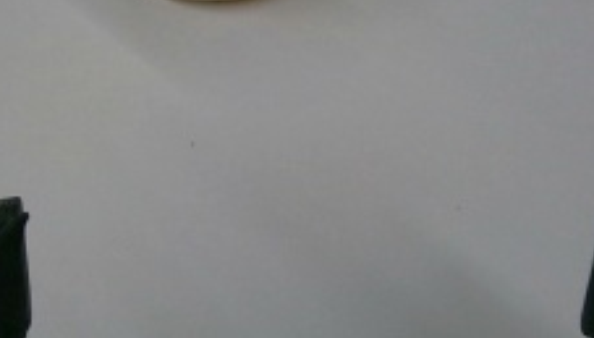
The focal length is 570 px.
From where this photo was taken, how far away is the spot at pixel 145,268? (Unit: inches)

7.5 in.

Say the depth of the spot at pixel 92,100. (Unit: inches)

9.4 in.

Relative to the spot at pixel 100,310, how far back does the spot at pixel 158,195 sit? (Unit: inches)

1.2 in.

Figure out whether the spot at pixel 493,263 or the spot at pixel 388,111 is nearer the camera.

The spot at pixel 493,263.

